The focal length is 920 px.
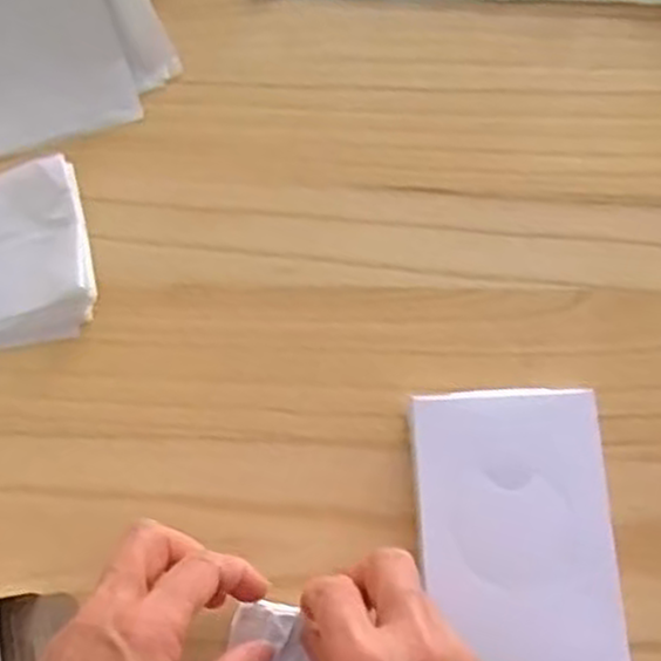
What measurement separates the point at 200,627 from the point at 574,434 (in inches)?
7.44

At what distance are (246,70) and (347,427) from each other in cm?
20.3

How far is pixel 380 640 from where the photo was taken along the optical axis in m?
0.335

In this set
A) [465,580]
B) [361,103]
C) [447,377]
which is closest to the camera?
[465,580]

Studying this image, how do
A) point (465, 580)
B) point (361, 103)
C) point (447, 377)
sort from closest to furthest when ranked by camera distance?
point (465, 580), point (447, 377), point (361, 103)

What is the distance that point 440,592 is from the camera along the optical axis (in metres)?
0.402

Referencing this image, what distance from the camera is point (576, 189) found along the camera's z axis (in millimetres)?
472

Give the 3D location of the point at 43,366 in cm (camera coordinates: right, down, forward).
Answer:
(-14.1, 1.8, 45.1)

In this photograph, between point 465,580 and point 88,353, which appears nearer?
point 465,580

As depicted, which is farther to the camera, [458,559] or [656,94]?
[656,94]

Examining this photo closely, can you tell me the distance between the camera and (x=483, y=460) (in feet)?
1.364

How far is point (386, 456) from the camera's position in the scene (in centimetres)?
43.3

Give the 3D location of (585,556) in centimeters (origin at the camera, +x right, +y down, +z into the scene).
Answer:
(11.2, 9.9, 40.2)

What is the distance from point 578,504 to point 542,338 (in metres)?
0.086

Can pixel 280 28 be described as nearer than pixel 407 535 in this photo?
No

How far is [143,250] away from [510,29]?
22.9cm

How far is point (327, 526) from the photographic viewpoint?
16.65 inches

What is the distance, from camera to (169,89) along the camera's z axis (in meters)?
0.493

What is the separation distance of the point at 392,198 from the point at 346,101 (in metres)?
0.062

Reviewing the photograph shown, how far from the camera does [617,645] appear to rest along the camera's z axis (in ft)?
1.281

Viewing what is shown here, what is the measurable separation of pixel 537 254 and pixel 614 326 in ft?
0.171

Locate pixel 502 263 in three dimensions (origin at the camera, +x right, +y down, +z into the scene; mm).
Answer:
(86, -34, 464)

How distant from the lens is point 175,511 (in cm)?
43.2
